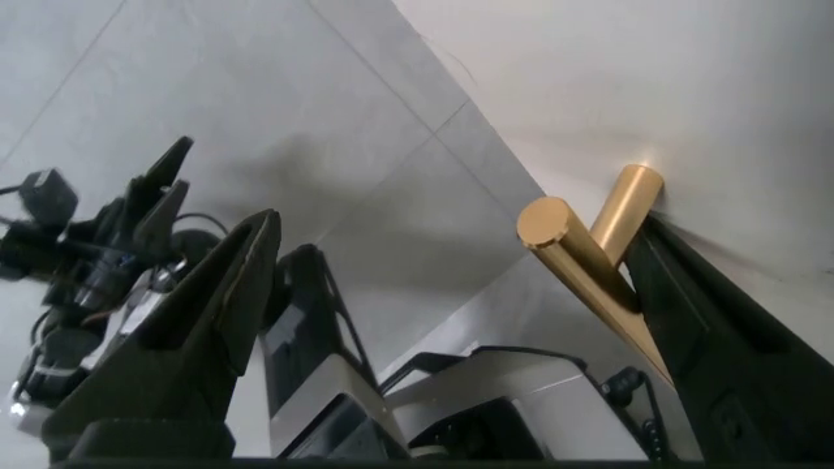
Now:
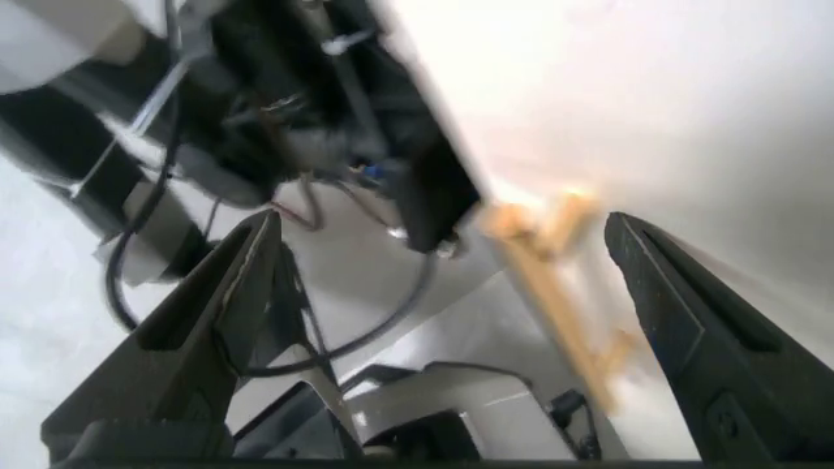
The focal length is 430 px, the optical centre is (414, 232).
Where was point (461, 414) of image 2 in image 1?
[513, 401]
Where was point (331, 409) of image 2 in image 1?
[374, 418]
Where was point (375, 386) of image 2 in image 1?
[425, 375]
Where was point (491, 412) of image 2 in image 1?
[544, 397]
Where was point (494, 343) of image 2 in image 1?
[544, 317]
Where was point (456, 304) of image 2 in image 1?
[502, 277]
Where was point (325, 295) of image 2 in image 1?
[366, 280]
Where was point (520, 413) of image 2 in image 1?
[576, 398]
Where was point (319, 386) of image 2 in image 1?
[360, 394]
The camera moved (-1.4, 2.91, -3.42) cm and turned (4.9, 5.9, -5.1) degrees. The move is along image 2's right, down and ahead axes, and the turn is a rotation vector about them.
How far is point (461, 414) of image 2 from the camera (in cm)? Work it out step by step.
Match in image 1: (513, 401)
Lens distortion: small
Corrected for the turn = (513, 401) rotated by (-4.9, -5.9, 5.1) degrees = (453, 448)
Parallax in y = 448 - 414 = 34 px
Pixels from centre = 448 - 232 = 216 px
Depth = (focal length * move down - pixels from centre * move ahead) / parallax = (430 * 2.91 - 216 * (-3.42)) / 34 = (1251.3 - (-738.72)) / 34 = 1990.02 / 34 = 58.5 cm
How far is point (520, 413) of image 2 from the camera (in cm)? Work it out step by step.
Match in image 1: (576, 398)
Lens distortion: small
Corrected for the turn = (576, 398) rotated by (-4.9, -5.9, 5.1) degrees = (515, 448)
Parallax in y = 448 - 413 = 35 px
Pixels from centre = 448 - 232 = 216 px
Depth = (focal length * move down - pixels from centre * move ahead) / parallax = (430 * 2.91 - 216 * (-3.42)) / 35 = (1251.3 - (-738.72)) / 35 = 1990.02 / 35 = 56.9 cm
